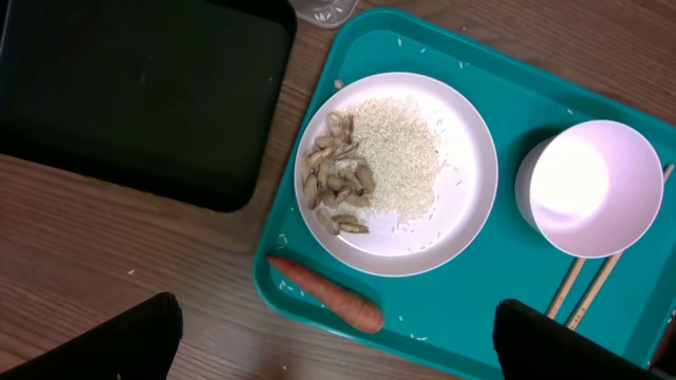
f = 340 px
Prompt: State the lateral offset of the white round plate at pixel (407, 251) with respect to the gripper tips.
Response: 0.067 m right.

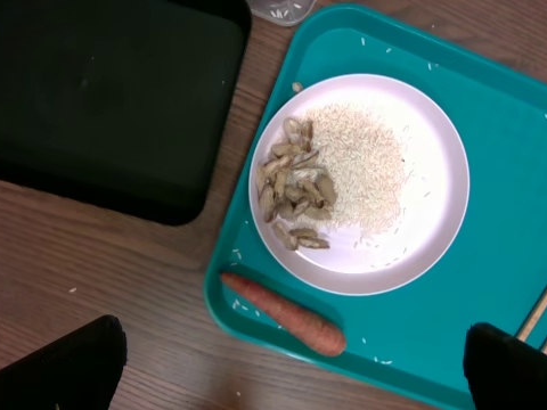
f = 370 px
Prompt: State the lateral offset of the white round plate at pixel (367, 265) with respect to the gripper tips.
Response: 0.065 m right.

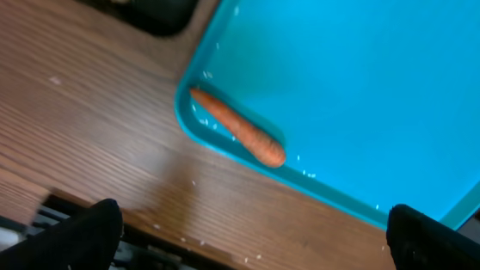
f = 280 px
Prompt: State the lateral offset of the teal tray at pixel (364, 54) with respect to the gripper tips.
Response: 0.114 m right.

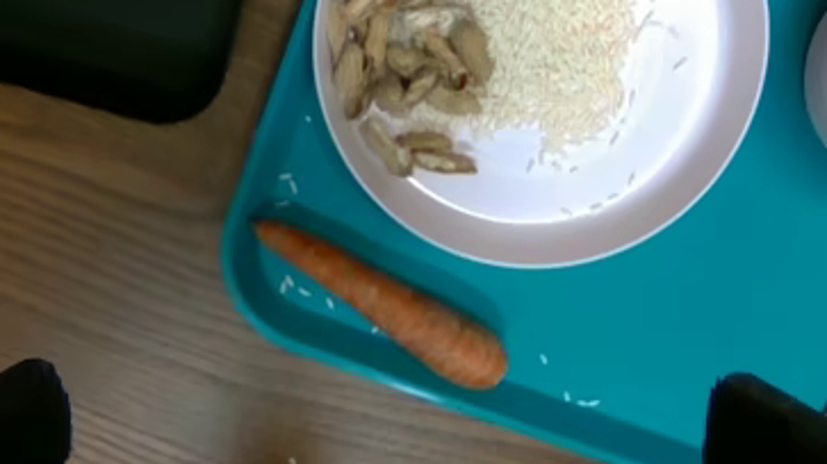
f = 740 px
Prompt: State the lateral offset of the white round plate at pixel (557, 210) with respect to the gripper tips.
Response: 0.075 m right.

